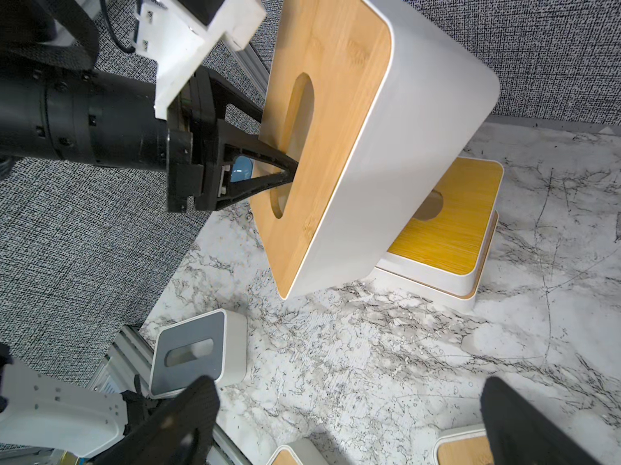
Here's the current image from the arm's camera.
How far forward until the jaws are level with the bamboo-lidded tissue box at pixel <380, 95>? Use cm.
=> 8.0 cm
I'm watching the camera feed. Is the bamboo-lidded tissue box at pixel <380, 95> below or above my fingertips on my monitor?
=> Above
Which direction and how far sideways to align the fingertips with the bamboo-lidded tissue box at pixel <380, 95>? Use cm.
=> Right by 1.3 cm
